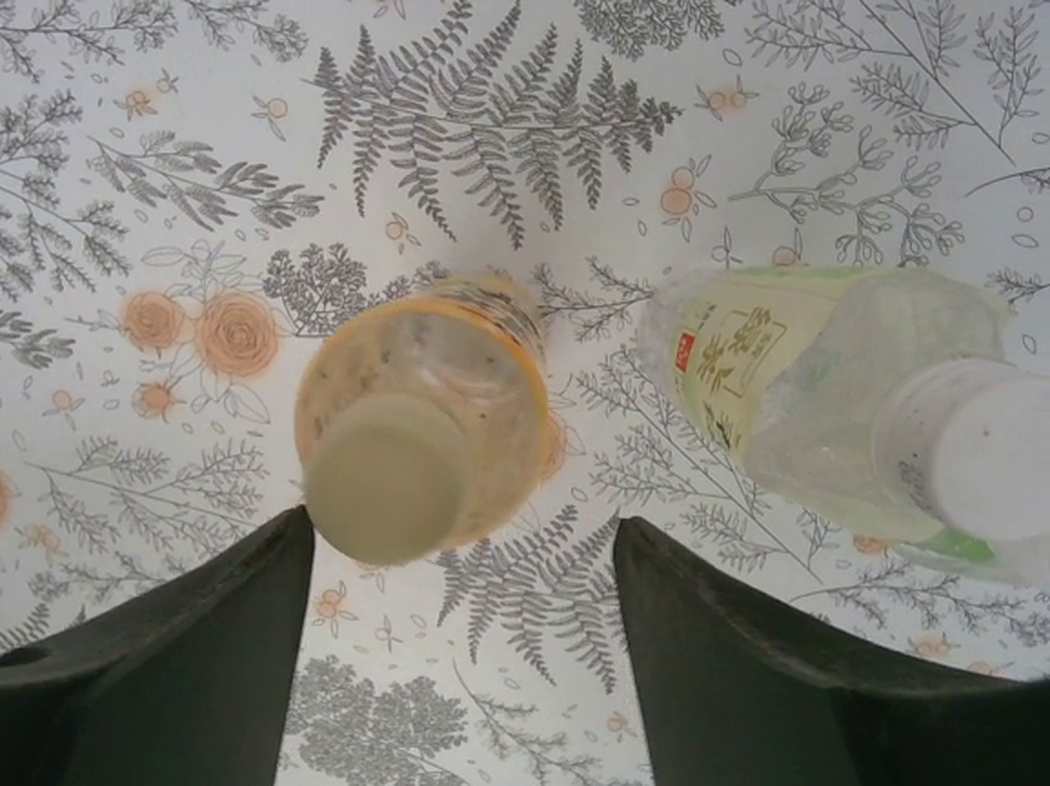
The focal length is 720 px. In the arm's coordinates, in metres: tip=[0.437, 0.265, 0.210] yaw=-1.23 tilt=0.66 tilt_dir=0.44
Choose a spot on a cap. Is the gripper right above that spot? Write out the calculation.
Cap: at (388, 472)
Going straight down, the gripper lands at: (462, 525)
Gap right in the image: about -0.014 m
Gap up in the image: about 0.014 m
Image right, in the arm's axes = (cos(yaw), sin(yaw)) = (cos(-1.23), sin(-1.23)) = (0.334, -0.942)
Image up, in the arm's axes = (-sin(yaw), cos(yaw)) = (0.942, 0.334)
Move = gap right * image right + gap up * image up = -0.014 * (0.334, -0.942) + 0.014 * (0.942, 0.334) = (0.009, 0.018) m
Goal = tip + move = (0.437, 0.265) + (0.009, 0.018) = (0.446, 0.283) m
Distance to move = sqrt(0.009^2 + 0.018^2) = 0.02012 m
Lined up (within 0.02 m)? 0.02012 >= 0.02, so no
